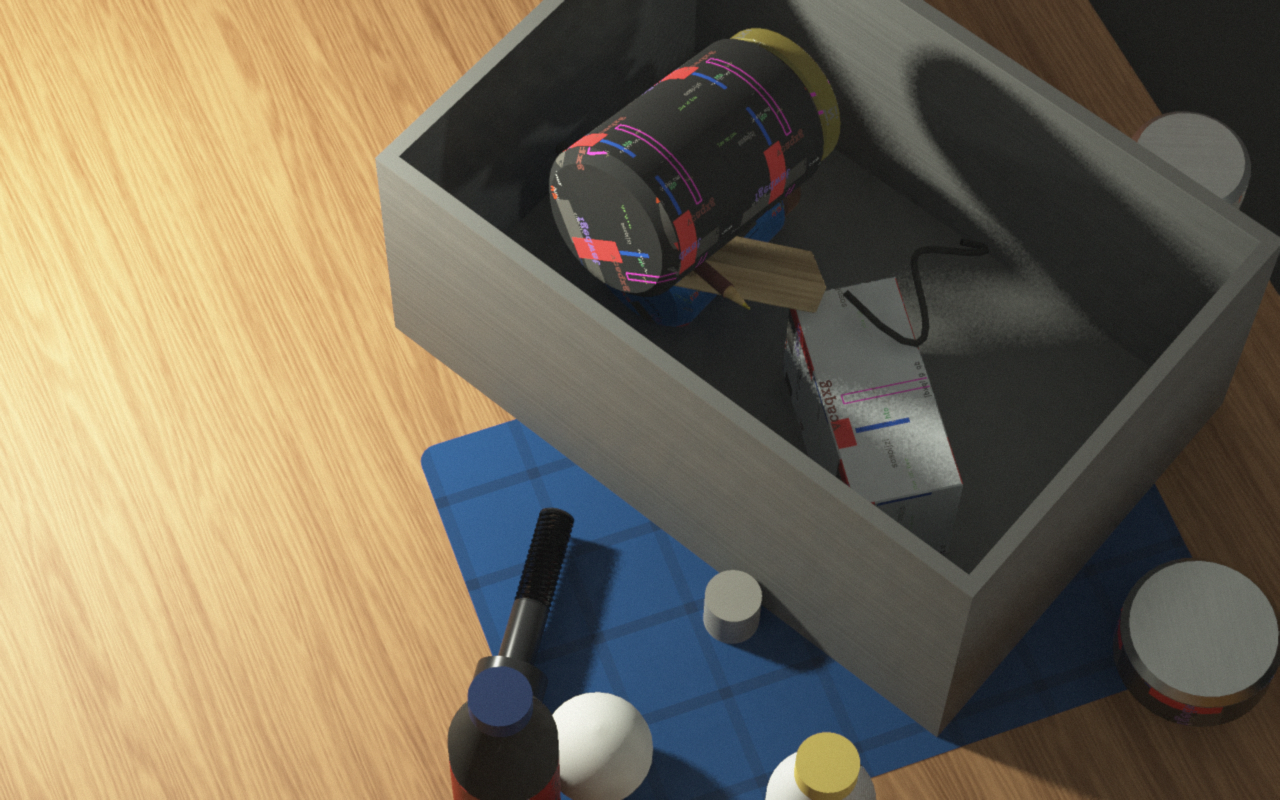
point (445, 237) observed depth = 1.5 m
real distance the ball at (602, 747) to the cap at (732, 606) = 0.1 m
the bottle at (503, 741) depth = 1.4 m
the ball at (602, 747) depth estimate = 1.5 m
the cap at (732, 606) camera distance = 1.6 m
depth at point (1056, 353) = 1.7 m
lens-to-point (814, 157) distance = 1.5 m
